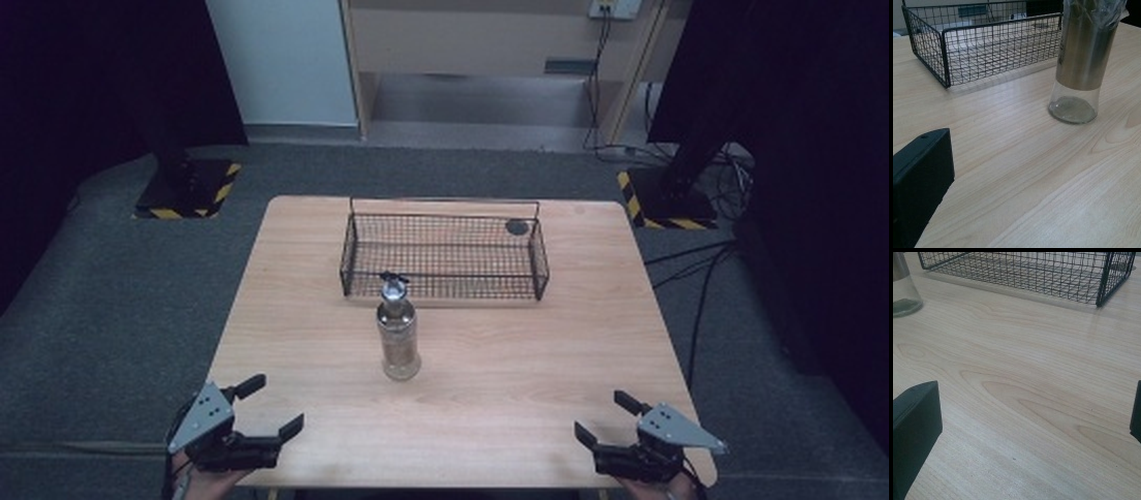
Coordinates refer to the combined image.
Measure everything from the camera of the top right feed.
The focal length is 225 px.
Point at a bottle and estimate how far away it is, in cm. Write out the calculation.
Pixel: (1080, 62)
Edges: (1058, 55), (1107, 63)
Size in pixels = √((1107 − 1058)² + (63 − 55)²) = 50 px
True size ≈ 5.2 cm
Depth = focal length × true size / size in pixels = 225 × 5.2 / 50 = 23.4 cm
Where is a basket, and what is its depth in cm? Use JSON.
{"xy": [980, 43], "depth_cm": 45.8}
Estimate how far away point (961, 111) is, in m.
0.280
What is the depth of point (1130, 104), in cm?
31.7
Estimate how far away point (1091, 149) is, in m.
0.243
